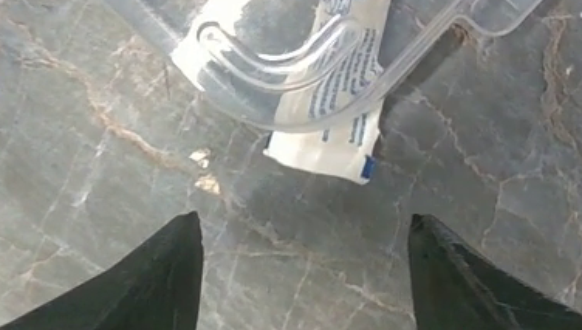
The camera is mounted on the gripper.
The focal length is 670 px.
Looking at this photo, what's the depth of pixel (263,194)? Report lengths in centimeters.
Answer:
I'd estimate 17.0 cm.
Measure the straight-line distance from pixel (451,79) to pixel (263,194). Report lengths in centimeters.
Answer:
Best guess: 5.4 cm.
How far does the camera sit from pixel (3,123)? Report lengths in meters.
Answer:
0.181 m or so.
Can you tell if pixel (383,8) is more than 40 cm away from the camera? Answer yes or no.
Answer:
no
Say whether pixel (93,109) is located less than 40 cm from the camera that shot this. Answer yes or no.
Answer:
yes
